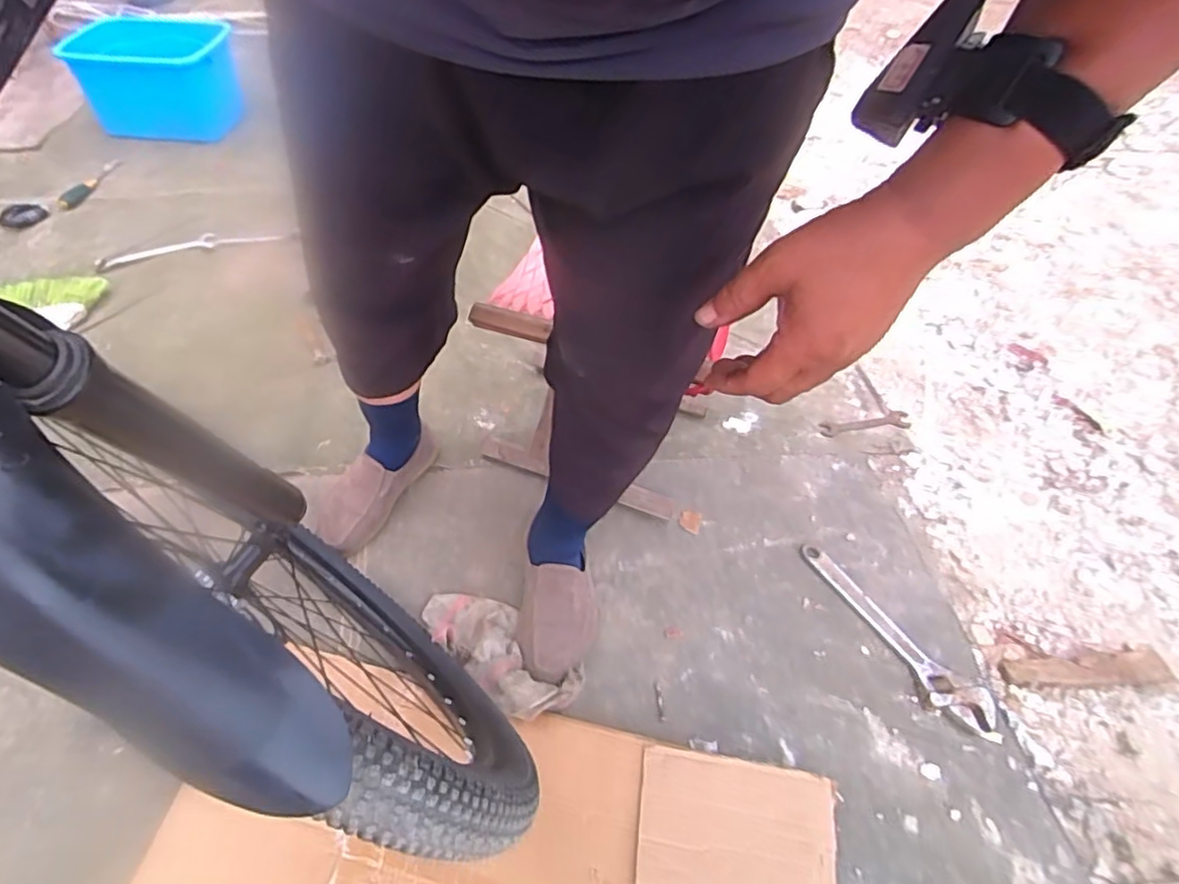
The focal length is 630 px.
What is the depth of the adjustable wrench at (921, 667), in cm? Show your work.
Edge pixels: (799, 552), (999, 721)
Physical size parallel to the image plane ≈ 34.7 cm
Size in pixels = √((999 − 799)² + (721 − 552)²) = 262 px
Distance from the camera = focal length × physical size / size in pixels = 630 × 34.7 / 262 = 83.4 cm
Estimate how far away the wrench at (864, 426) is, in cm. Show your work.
Edge pixels: (818, 430), (908, 419)
Physical size parallel to the image plane ≈ 15.4 cm
Size in pixels = √((908 − 818)² + (430 − 419)²) = 91 px
Distance from the camera = focal length × physical size / size in pixels = 630 × 15.4 / 91 = 106.6 cm
